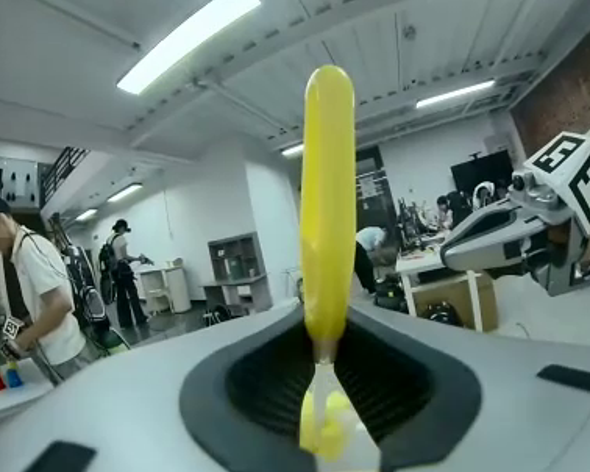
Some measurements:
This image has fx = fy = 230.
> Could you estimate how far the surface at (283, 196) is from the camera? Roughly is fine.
About 4.2 meters
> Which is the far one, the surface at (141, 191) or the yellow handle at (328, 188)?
The surface at (141, 191)
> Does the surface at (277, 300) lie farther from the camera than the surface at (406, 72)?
Yes
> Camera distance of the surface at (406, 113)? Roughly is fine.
About 3.5 meters
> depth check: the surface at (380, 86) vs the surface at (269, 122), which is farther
The surface at (269, 122)
